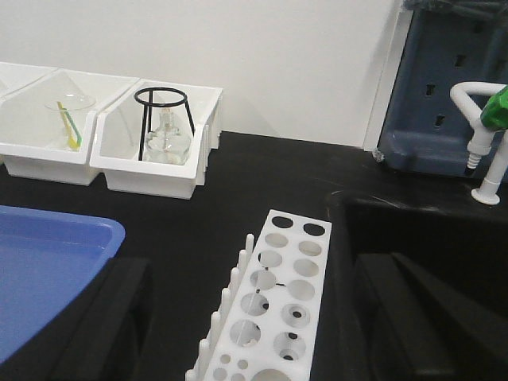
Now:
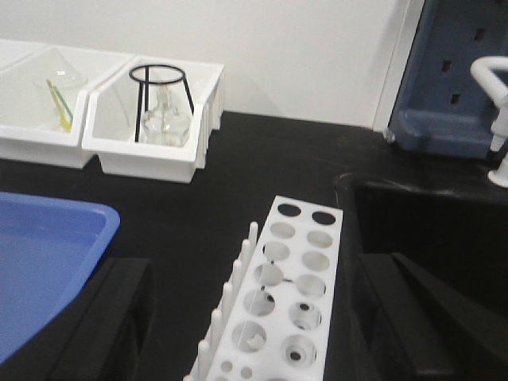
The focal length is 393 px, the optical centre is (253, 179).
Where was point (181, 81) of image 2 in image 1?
[183, 103]
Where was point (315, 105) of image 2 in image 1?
[308, 126]
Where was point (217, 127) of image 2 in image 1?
[216, 146]
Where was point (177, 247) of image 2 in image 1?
[178, 258]
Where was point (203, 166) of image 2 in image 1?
[202, 183]
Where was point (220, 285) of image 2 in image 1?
[219, 292]
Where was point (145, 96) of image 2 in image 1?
[149, 117]
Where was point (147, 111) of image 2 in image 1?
[150, 132]
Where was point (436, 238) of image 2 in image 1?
[424, 252]
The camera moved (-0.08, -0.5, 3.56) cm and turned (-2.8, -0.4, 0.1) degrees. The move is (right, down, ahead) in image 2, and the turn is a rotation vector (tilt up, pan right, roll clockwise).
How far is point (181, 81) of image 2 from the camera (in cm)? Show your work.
Same point in image 1: (183, 103)
Lens distortion: small
With the camera's turn undone = (183, 103) rotated by (2.8, 0.4, -0.1) degrees = (185, 83)
Parallax in x = 185 - 181 = 4 px, too small to triangulate
Depth ≈ 57.1 cm
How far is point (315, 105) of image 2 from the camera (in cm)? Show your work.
Same point in image 1: (308, 126)
Lens distortion: small
With the camera's turn undone = (308, 126) rotated by (2.8, 0.4, -0.1) degrees = (311, 106)
Parallax in x = 311 - 315 = -4 px, too small to triangulate
Depth ≈ 76.3 cm
